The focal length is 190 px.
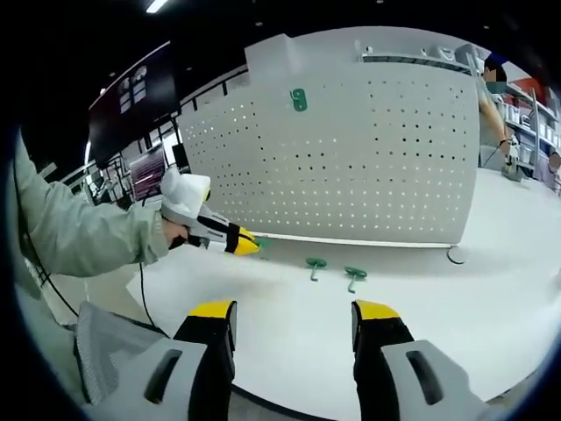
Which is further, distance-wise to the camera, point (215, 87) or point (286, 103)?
point (215, 87)

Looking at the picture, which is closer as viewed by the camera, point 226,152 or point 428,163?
point 428,163

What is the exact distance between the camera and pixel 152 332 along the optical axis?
23.7 centimetres

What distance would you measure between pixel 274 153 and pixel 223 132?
0.14 meters

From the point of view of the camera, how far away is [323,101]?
10.90 inches

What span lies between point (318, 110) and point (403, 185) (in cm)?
20.8

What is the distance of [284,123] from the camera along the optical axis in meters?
0.33

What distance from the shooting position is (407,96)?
215 mm

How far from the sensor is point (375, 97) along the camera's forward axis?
0.24 meters

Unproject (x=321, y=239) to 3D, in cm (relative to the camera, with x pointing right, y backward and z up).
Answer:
(7.2, -43.3, -5.5)

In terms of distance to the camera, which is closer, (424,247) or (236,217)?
(424,247)

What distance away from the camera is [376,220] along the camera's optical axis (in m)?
0.35

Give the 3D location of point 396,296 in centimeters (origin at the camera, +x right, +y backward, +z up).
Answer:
(17.9, -25.6, -13.7)

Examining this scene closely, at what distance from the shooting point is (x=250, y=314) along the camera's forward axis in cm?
28.4

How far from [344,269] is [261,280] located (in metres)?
0.17

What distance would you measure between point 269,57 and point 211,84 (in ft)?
6.54

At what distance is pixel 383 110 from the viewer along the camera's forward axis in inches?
9.71

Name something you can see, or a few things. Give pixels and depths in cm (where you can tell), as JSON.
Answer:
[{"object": "person", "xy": [488, 98]}, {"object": "pegboard", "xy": [368, 159], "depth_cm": 30.1}, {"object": "white table", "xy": [421, 316], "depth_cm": 20.7}]
